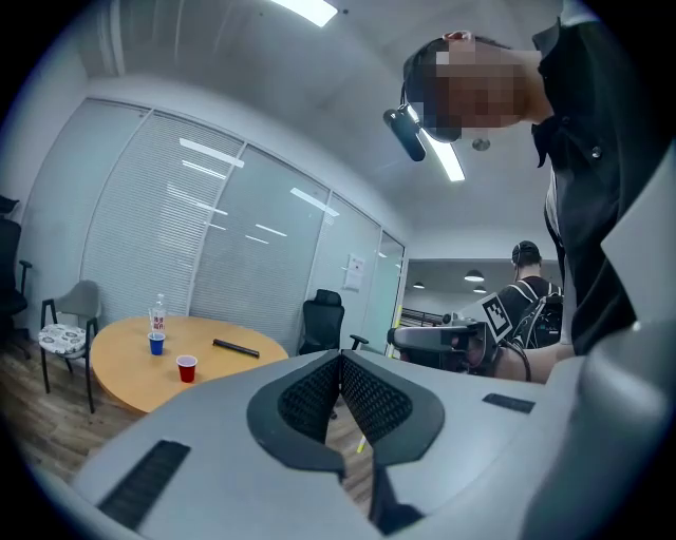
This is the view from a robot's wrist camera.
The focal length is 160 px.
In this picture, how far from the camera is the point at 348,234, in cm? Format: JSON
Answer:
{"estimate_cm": 206.8}
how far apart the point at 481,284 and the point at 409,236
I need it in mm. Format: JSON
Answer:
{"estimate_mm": 3018}
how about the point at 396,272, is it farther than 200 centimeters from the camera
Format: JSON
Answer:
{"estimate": true}
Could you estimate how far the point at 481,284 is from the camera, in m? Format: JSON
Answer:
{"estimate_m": 3.778}
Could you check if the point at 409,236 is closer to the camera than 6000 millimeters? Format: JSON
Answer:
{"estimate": true}
